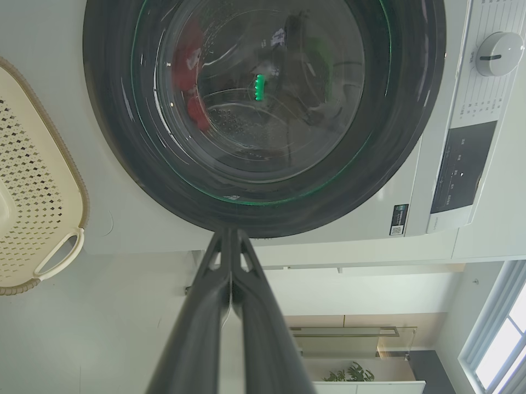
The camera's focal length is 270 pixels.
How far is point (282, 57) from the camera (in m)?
0.40
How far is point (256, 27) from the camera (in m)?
0.39
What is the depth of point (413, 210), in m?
0.46
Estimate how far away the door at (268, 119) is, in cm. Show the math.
Physical span ≈ 45.9 cm
Edges: (97, 119), (428, 119)
Apparent span = 428 − 97 = 331 px
Distance from the camera = focal length × physical span ÷ apparent span = 270 × 45.9 ÷ 331 = 37.4 cm
